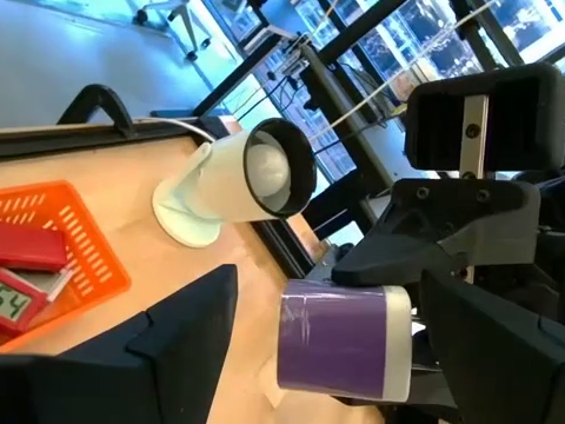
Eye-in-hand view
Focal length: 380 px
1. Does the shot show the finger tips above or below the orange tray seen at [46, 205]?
below
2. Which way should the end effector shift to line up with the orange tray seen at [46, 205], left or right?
left
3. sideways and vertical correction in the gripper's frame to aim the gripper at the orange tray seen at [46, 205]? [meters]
left: 0.228 m and down: 0.050 m
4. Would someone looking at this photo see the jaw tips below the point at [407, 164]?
yes
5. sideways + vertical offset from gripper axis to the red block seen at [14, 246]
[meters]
left: 0.228 m and down: 0.068 m
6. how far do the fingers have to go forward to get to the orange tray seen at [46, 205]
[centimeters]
22.0 cm
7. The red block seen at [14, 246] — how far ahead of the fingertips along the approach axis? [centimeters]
17.2 cm
